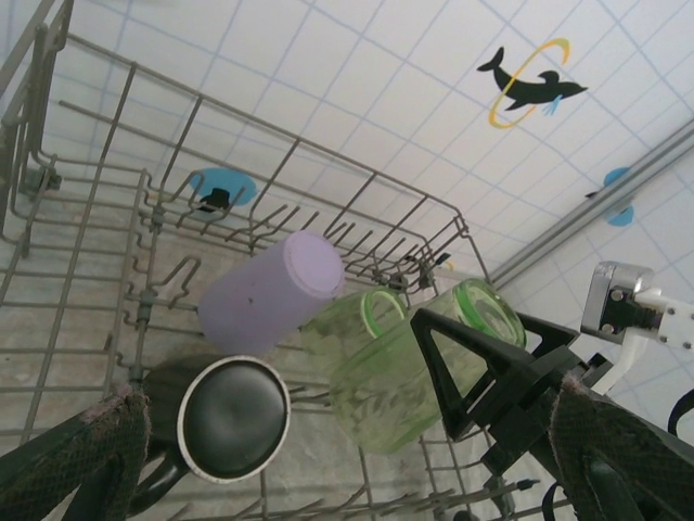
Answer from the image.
For the upturned lavender cup, the width is 7.1 cm.
The distance separating the black mug located at x=231, y=418 and the upturned lavender cup located at x=271, y=291 is roughly 9.9 cm.
The upturned lavender cup appears at a camera distance of 33.2 cm.
